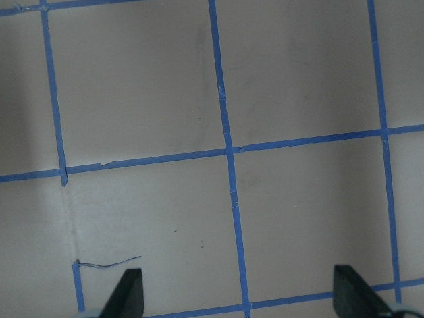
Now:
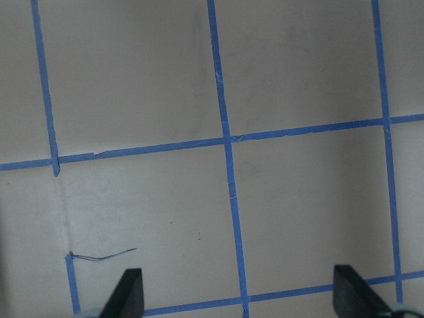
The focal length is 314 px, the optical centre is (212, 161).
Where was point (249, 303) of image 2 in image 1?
[251, 310]
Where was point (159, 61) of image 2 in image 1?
[163, 75]
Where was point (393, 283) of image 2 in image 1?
[393, 290]
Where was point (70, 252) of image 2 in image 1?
[77, 260]
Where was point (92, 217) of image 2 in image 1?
[98, 225]
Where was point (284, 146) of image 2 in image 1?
[285, 156]
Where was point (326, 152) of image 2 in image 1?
[326, 163]
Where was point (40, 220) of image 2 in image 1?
[48, 228]
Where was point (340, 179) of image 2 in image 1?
[340, 189]
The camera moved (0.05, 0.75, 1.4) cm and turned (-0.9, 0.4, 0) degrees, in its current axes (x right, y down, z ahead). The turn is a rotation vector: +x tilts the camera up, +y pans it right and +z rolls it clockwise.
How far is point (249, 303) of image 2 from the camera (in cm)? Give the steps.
Match in image 1: (251, 310)
Lens distortion: small
With the camera's turn undone = (251, 310) rotated by (0.9, -0.4, 0) degrees = (249, 304)
Shift in y = 304 - 303 = 1 px, too small to triangulate
Depth ≈ 47.1 cm
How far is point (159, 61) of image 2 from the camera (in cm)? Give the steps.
Match in image 1: (163, 75)
Lens distortion: small
With the camera's turn undone = (163, 75) rotated by (0.9, -0.4, 0) degrees = (161, 70)
Shift in y = 70 - 61 = 9 px, too small to triangulate
Depth ≈ 43.6 cm
